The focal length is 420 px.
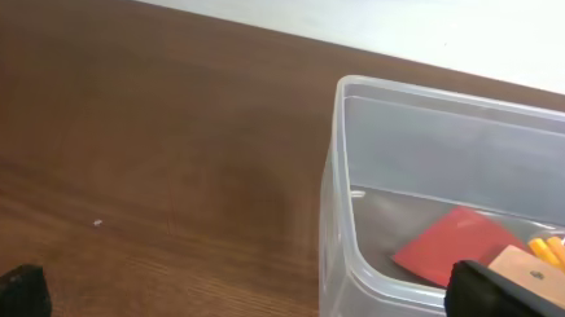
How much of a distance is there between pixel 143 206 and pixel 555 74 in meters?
0.553

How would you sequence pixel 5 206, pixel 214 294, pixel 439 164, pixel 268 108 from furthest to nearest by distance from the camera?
pixel 268 108
pixel 439 164
pixel 5 206
pixel 214 294

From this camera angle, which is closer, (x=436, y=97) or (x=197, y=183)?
(x=436, y=97)

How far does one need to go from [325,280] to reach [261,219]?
0.081 meters

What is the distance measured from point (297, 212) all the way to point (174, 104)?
0.588ft

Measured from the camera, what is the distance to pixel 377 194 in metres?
0.370

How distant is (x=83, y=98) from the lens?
40.6cm

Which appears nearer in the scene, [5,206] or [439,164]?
[5,206]

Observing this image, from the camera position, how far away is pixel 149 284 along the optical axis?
10.55 inches

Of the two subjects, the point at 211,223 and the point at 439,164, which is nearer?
the point at 211,223

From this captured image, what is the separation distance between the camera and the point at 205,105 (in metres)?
0.432

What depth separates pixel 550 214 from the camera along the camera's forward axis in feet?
1.228

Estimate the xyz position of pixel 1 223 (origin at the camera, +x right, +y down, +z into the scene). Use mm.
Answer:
(-196, 46, 281)

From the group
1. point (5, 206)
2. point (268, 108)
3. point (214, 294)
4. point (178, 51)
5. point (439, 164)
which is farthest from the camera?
point (178, 51)

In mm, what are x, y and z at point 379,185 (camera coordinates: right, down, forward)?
(82, 23, 370)

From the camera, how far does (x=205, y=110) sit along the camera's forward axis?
16.70 inches

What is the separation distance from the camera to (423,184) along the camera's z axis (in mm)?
366

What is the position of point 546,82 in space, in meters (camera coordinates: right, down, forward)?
(0.353, -0.103, 0.582)

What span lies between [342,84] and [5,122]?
0.979ft

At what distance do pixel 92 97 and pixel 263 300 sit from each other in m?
0.272

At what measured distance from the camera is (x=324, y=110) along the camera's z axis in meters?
0.460

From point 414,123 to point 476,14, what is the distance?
1.004ft

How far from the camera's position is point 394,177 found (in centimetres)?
36.4
